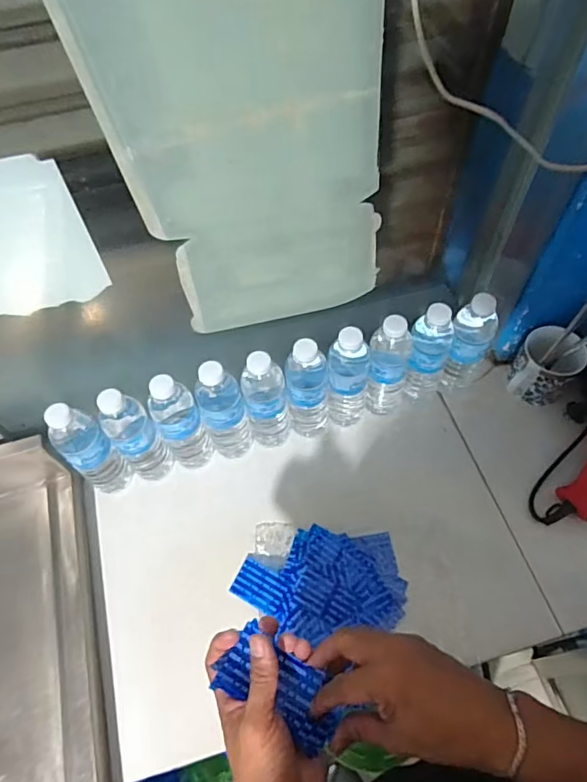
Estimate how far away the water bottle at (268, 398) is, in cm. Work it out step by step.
Edges: (255, 351), (275, 446)
True size ≈ 14.0 cm
Size in the image = √((275 − 255)² + (446 − 351)²) = 97 px
Focal length ≈ 510 px
Distance = focal length × true size / size in the image = 510 × 14.0 / 97 = 73.6 cm
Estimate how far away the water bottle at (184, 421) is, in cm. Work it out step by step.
Edges: (158, 374), (197, 467)
True size ≈ 14.3 cm
Size in the image = √((197 − 158)² + (467 − 374)²) = 101 px
Distance = focal length × true size / size in the image = 510 × 14.3 / 101 = 72.2 cm
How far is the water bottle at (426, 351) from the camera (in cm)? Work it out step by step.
Edges: (435, 302), (425, 396)
True size ≈ 13.9 cm
Size in the image = √((435 − 425)² + (396 − 302)²) = 95 px
Distance = focal length × true size / size in the image = 510 × 13.9 / 95 = 74.6 cm
